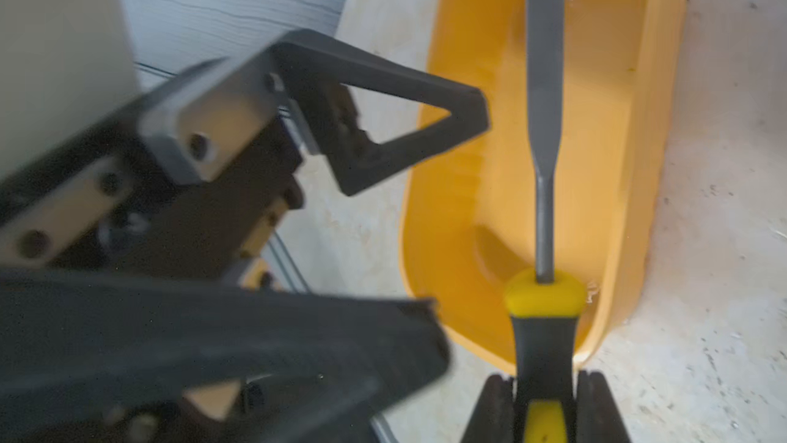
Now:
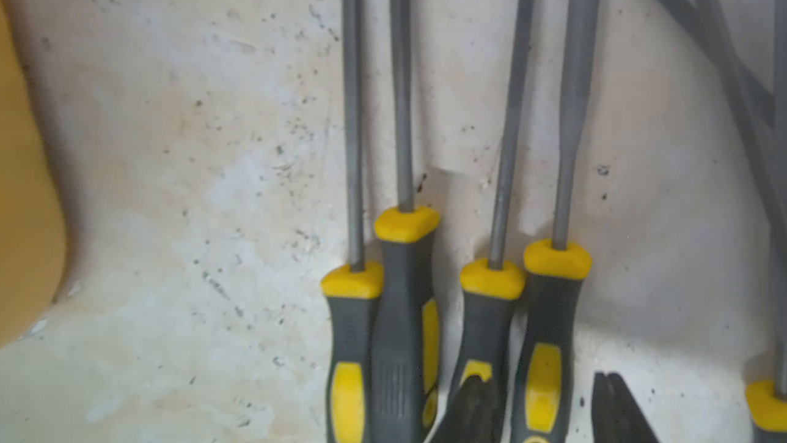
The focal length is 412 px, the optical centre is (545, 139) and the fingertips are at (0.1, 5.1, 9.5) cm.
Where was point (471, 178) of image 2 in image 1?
out of view
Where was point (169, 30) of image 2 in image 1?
[739, 216]
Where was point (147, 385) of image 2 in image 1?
[640, 394]
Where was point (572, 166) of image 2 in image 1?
out of view
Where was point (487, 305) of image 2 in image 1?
out of view
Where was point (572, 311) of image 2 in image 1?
out of view
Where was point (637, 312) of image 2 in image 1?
out of view
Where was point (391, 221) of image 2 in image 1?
out of view
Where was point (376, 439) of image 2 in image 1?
out of view
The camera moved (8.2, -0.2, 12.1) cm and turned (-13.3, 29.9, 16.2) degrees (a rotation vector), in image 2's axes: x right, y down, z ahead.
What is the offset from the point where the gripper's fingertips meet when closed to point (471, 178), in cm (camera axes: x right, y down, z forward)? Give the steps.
In image 1: out of view, so can't triangulate
Depth ≈ 10.9 cm
Right of the camera = (x − centre x) × depth ÷ focal length = (471 − 545) × 10.9 ÷ 412 = -2.0 cm
Down from the camera = (y − centre y) × depth ÷ focal length = (178 − 139) × 10.9 ÷ 412 = 1.0 cm
From the fingertips = (right, down, depth) − fingertips = (-2.0, 1.0, 10.9) − (0.1, 5.1, 9.5) = (-2.1, -4.1, 1.4) cm
Between the fingers? no
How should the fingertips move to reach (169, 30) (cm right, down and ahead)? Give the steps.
In image 1: (739, 216)
Lens distortion: small
Without the rotation = (739, 216) rotated by (13.3, -29.9, -16.2) degrees = (512, 94)
Disparity in x = 512 − 169 = 343 px
Pixels from centre = 512 − 545 = -33 px
Depth = (focal length × move right − pixels from centre × move ahead) ÷ disparity = (412 × 8.2 − (-33) × 12.1) ÷ 343 = (3378.4 − (-399.3)) ÷ 343 = 3777.7 ÷ 343 = 11.0 cm
Right of the camera ≈ -10.1 cm
Down from the camera ≈ -2.7 cm
From the fingertips = (right, down, depth) − fingertips = (-10.1, -2.7, 11.0) − (0.1, 5.1, 9.5) = (-10.2, -7.8, 1.5) cm
Between the fingers? no
